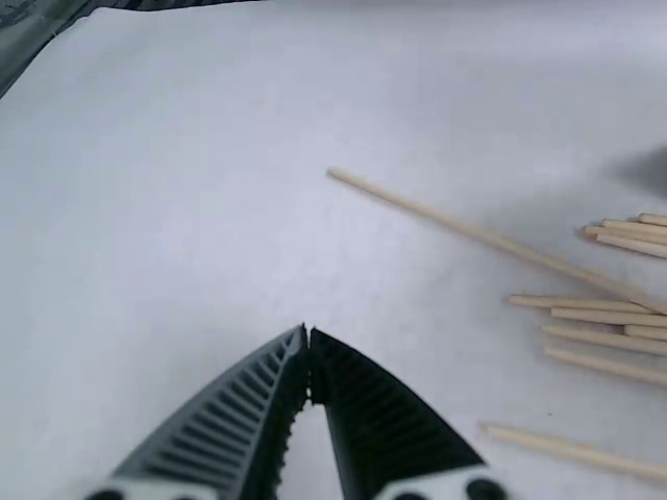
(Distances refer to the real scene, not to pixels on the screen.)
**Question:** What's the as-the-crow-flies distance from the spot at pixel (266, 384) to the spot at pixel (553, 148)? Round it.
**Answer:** 0.21 m.

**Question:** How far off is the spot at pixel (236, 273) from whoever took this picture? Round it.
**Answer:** 0.24 m.

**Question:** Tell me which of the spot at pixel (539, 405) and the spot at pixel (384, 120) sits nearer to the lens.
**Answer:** The spot at pixel (539, 405).

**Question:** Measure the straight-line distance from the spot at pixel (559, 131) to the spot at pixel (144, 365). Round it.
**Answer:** 0.24 m.

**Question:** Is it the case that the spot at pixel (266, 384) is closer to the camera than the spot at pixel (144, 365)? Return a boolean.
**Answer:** True

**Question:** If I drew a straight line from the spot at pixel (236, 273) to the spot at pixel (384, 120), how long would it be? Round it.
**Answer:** 0.13 m.

